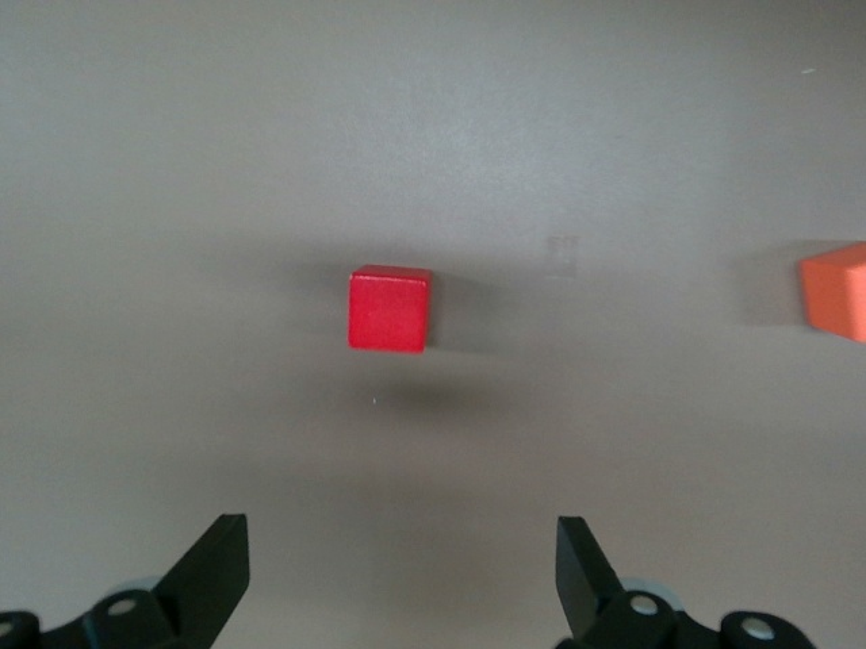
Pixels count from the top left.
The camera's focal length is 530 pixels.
(1) Is the gripper's fingertip position past the red block at (389, 296) after moving 9 centimetres forward? Yes or no?
Solution: No.
(2) For the orange block at (834, 276) to end up at the red block at (389, 296), does it shift right or left?
Solution: Left.
(3) I need the gripper to get away from the red block at (389, 296). In the image, should it go down or up?
Solution: Down.
